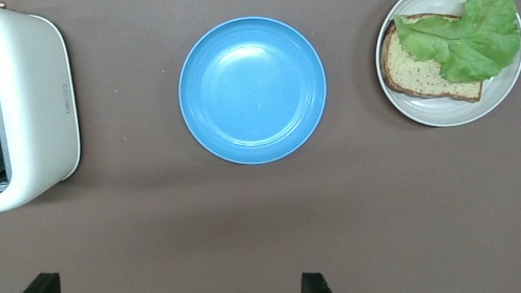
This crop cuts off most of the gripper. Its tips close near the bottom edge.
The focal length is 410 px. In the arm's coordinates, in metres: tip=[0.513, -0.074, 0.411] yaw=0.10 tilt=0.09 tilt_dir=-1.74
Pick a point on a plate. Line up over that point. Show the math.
Plate: pixel (252, 81)
Where the gripper would land: (207, 120)
Gap right in the image ≈ 0.063 m
Gap up in the image ≈ 0.054 m
Image right, in the arm's axes = (cos(yaw), sin(yaw)) = (cos(0.10), sin(0.10)) = (0.995, 0.100)
Image up, in the arm's axes = (-sin(yaw), cos(yaw)) = (-0.100, 0.995)
Move = gap right × image right + gap up × image up = 0.063 × (0.995, 0.100) + 0.054 × (-0.100, 0.995) = (0.057, 0.060) m
Goal = tip + move = (0.513, -0.074) + (0.057, 0.060) = (0.570, -0.014) m
Distance to move = √(0.057² + 0.060²) = 0.083 m
Lined up to begin with (within 0.02 m)? 0.083 ≥ 0.02, so no
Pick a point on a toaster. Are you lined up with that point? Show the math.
Toaster: pixel (0, 57)
Where the gripper would land: (207, 120)
Gap right in the image ≈ -0.205 m
Gap up in the image ≈ 0.092 m
Image right, in the arm's axes = (cos(yaw), sin(yaw)) = (cos(0.10), sin(0.10)) = (0.995, 0.100)
Image up, in the arm's axes = (-sin(yaw), cos(yaw)) = (-0.100, 0.995)
Move = gap right × image right + gap up × image up = -0.205 × (0.995, 0.100) + 0.092 × (-0.100, 0.995) = (-0.213, 0.071) m
Goal = tip + move = (0.513, -0.074) + (-0.213, 0.071) = (0.300, -0.003) m
Distance to move = √((-0.213)² + 0.071²) = 0.225 m
Lined up (within 0.02 m)? 0.225 ≥ 0.02, so no
